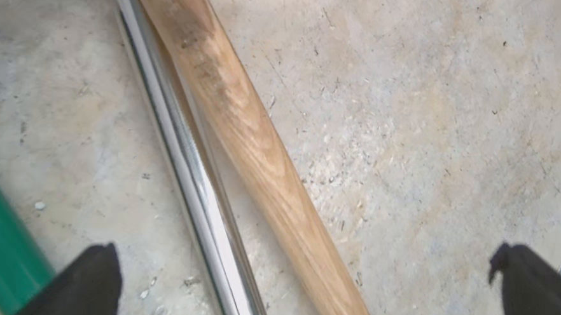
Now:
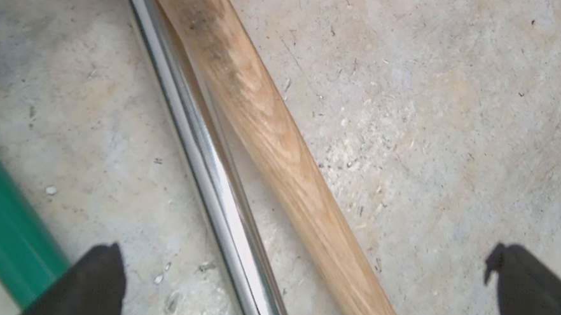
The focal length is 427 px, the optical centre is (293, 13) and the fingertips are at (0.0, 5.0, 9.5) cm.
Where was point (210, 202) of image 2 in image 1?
[196, 216]
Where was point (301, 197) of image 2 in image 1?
[285, 210]
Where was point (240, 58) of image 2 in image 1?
[228, 75]
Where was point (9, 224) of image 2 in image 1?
[0, 238]
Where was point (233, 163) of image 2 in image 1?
[220, 177]
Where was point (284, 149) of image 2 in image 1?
[269, 164]
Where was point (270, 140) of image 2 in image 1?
[256, 154]
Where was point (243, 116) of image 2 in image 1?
[231, 131]
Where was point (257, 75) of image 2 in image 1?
[245, 92]
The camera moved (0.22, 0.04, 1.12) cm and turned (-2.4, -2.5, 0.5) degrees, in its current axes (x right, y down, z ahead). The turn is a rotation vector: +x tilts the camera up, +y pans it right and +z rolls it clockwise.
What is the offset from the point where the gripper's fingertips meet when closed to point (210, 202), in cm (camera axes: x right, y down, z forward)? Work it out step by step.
Same point in image 1: (196, 216)
Lens distortion: small
Corrected for the turn = (196, 216) rotated by (2.4, 2.5, -0.5) degrees = (219, 194)
Disparity in x = 219 − 210 = 9 px, too small to triangulate
Estimated depth ≈ 19.6 cm
Right of the camera ≈ -3.8 cm
Down from the camera ≈ 8.1 cm
From the fingertips = (right, down, depth) − fingertips = (-3.8, 8.1, 19.6) − (0.0, 5.0, 9.5) = (-3.8, 3.1, 10.1) cm
If I closed now, would that point be between the fingertips? no
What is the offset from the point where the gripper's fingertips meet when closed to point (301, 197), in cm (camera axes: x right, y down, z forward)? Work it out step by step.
Same point in image 1: (285, 210)
Lens distortion: small
Corrected for the turn = (285, 210) rotated by (2.4, 2.5, -0.5) degrees = (305, 189)
Disparity in y = 189 − 197 = -8 px, too small to triangulate
Estimated depth ≈ 19.3 cm
Right of the camera ≈ 0.3 cm
Down from the camera ≈ 7.7 cm
From the fingertips = (right, down, depth) − fingertips = (0.3, 7.7, 19.3) − (0.0, 5.0, 9.5) = (0.3, 2.7, 9.8) cm
If I closed now, would that point be between the fingertips? no
